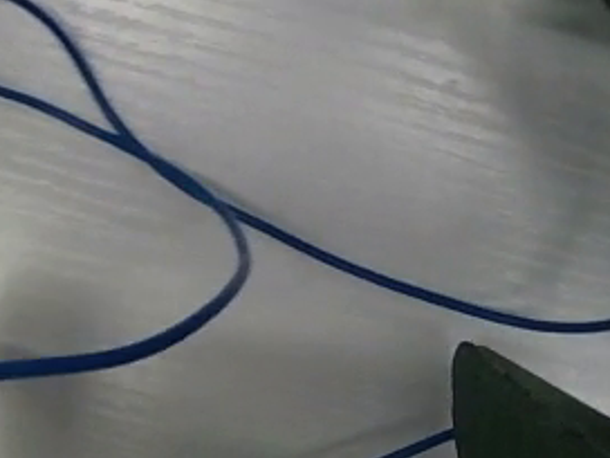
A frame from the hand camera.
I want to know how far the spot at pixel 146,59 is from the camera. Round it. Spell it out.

six inches

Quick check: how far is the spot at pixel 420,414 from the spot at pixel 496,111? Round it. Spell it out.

two inches

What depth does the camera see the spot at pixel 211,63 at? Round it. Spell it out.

six inches

